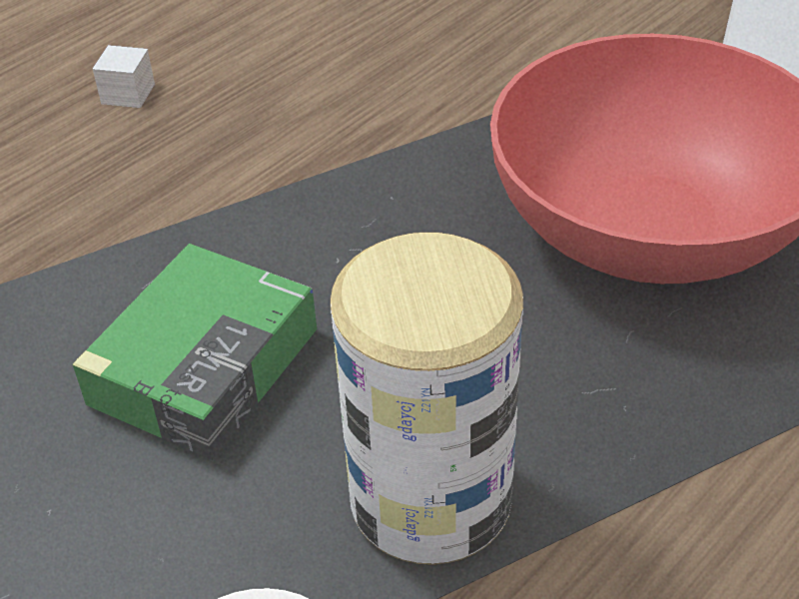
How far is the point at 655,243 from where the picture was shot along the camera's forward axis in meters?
0.520

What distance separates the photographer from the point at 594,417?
0.528m

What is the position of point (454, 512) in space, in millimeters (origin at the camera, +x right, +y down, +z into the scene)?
(21, 79, 451)

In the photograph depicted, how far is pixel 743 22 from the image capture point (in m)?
0.724

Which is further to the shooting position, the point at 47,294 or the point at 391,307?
the point at 47,294

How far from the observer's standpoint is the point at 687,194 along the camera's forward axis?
2.054 feet

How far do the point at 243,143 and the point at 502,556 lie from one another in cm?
30.1

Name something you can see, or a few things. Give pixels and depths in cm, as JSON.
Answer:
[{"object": "can", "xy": [428, 392], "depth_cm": 40.1}, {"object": "bowl", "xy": [653, 155], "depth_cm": 64.5}]

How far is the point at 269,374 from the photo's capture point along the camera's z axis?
54.0 cm

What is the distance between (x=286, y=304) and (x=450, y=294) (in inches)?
5.83

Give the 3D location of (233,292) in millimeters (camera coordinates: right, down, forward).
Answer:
(-75, -3, 550)

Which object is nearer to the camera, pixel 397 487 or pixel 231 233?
pixel 397 487

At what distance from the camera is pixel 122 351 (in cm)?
52.6

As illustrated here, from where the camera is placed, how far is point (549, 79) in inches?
24.77

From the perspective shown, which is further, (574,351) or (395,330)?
(574,351)

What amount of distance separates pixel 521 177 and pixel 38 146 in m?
0.274

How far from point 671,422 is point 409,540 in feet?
0.442

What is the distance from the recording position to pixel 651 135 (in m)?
0.647
